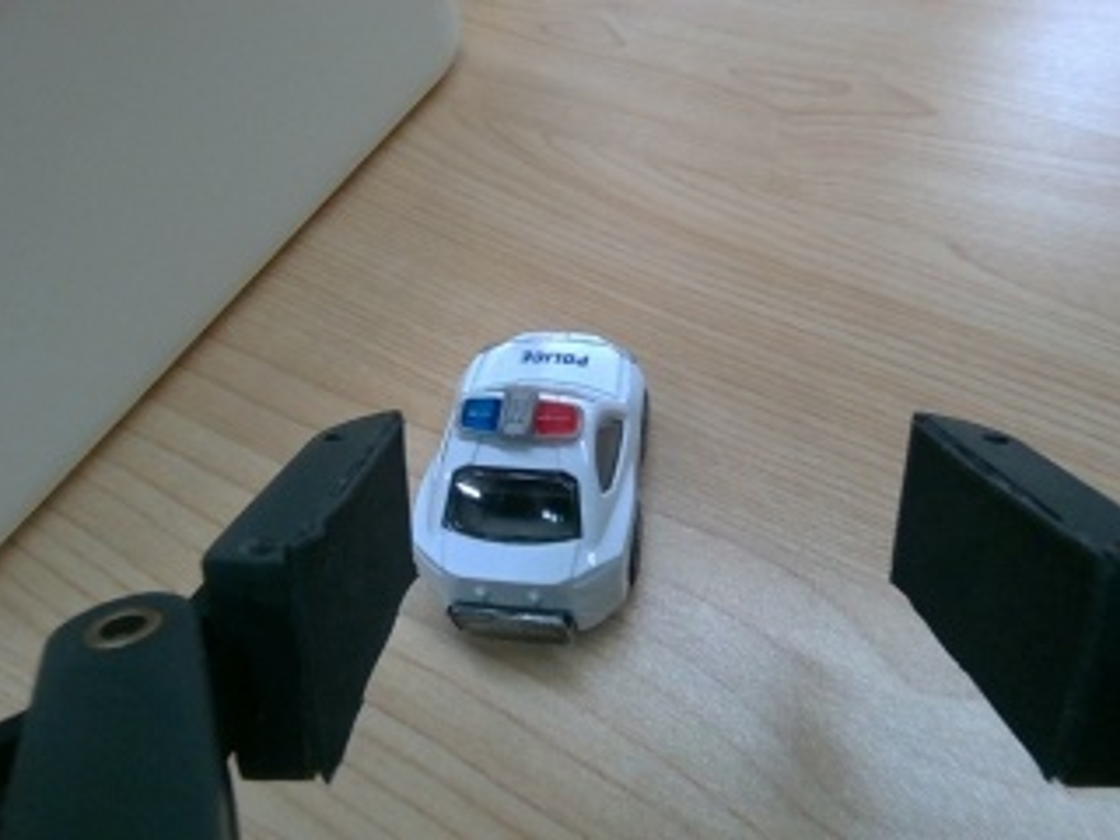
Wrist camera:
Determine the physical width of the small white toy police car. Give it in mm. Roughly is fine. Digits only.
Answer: 38
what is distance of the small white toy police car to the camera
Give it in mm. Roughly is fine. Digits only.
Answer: 132
